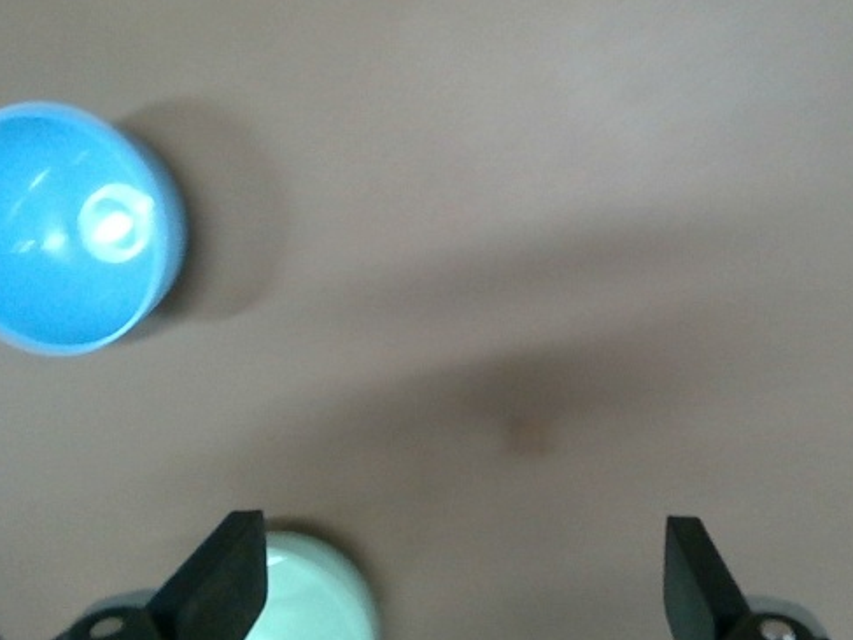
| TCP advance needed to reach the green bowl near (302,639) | 0.243 m |
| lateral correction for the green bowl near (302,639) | left |
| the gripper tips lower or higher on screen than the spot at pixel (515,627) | higher |
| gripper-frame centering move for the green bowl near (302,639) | left by 0.123 m / down by 0.196 m |
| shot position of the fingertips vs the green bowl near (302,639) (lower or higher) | higher |
